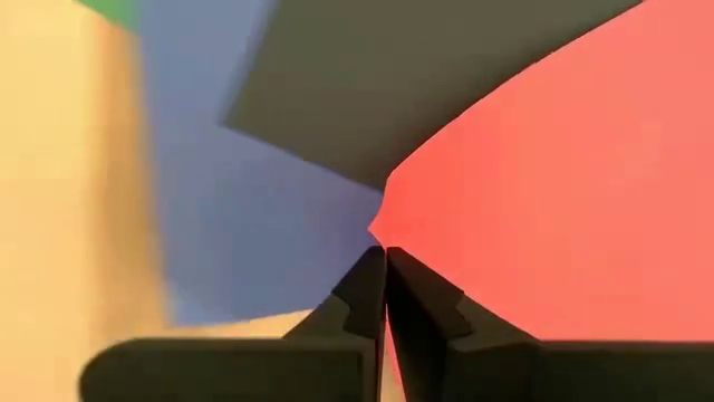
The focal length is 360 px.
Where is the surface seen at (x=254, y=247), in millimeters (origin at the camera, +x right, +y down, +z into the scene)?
(-44, 20, 160)

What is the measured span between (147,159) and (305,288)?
0.09 meters

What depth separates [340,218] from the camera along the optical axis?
0.17 metres

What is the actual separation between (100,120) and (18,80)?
31mm

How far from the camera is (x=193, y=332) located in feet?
0.52

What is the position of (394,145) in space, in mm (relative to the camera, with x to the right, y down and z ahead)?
(18, -26, 168)

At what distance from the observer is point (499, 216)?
0.568 feet

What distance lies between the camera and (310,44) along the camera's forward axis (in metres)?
0.16

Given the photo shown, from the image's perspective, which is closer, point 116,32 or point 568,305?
point 116,32

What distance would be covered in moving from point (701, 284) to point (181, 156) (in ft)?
0.90

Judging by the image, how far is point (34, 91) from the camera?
0.14m

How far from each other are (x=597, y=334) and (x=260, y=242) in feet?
0.59

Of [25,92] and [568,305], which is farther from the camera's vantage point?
[568,305]

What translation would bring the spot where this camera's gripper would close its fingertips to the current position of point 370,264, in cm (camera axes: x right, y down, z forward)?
(-0.7, -0.4, -2.2)

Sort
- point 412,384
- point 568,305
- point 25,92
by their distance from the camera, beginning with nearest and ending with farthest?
point 412,384, point 25,92, point 568,305

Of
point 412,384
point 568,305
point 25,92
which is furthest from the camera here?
point 568,305

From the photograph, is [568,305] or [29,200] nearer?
[29,200]

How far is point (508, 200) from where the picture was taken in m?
0.17

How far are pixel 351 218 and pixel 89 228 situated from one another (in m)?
0.11

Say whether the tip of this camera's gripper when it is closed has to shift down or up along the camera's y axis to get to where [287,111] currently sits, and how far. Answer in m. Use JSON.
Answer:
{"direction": "up", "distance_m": 0.058}

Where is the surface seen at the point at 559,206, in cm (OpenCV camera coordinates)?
(10.1, 0.2, 17.7)

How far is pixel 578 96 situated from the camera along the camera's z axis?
0.569 ft

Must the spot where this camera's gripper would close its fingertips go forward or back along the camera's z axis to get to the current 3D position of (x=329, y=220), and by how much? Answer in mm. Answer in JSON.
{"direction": "forward", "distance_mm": 56}

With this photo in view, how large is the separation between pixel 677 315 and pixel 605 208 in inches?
3.09

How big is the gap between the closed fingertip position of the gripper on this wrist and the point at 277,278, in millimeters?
72

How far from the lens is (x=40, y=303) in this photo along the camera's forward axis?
14.6 cm

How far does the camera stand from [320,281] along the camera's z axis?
0.17 metres
